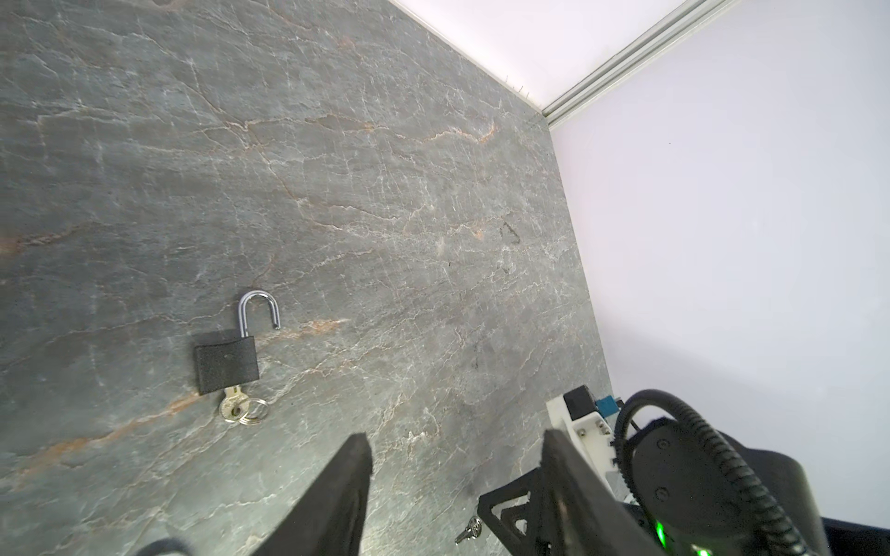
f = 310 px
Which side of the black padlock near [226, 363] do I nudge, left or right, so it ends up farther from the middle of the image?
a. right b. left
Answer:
a
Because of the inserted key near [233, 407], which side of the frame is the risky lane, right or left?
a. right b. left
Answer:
b
